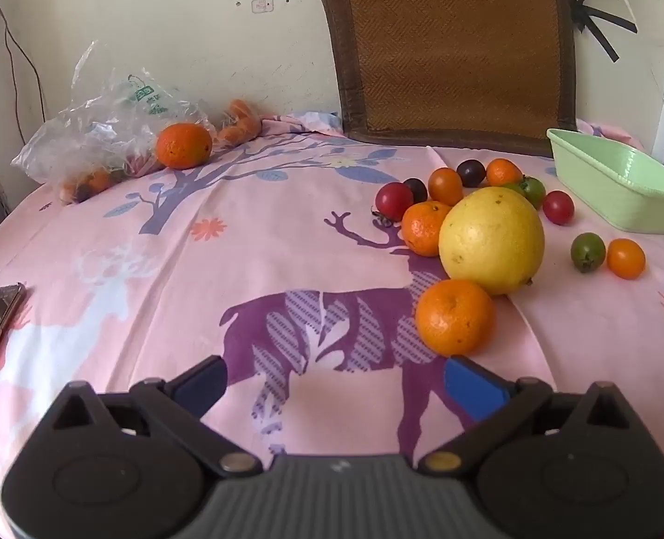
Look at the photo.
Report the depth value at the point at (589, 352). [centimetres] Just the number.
15.3
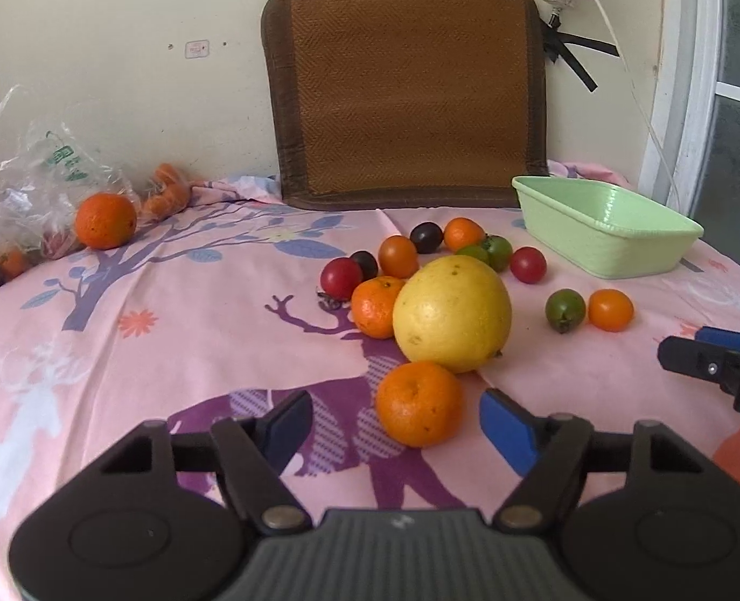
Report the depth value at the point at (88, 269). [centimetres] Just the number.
32.3
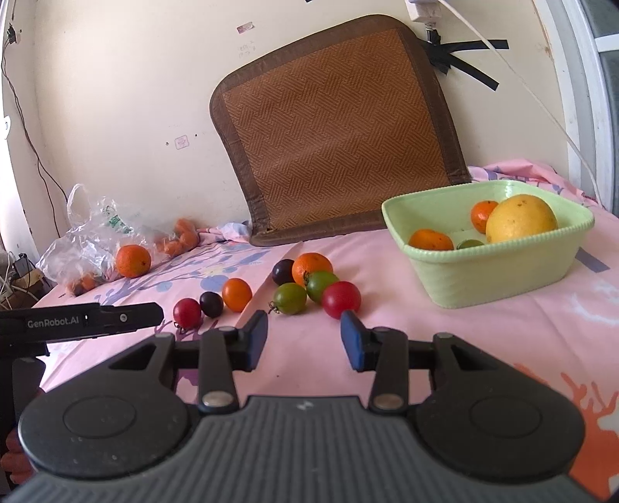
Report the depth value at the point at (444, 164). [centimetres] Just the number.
41.0
